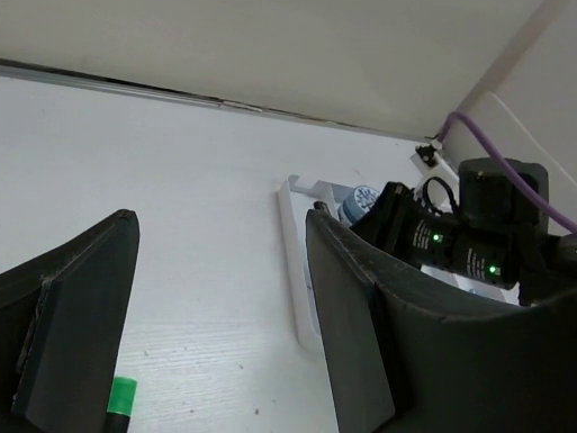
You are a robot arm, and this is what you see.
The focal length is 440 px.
### Sideways move to line up with the green-capped black marker at [124, 388], please.
left 10.1 centimetres

### Report the distance the green-capped black marker at [124, 388] lies ahead of the fingertips along the gripper's heading.
1.7 centimetres

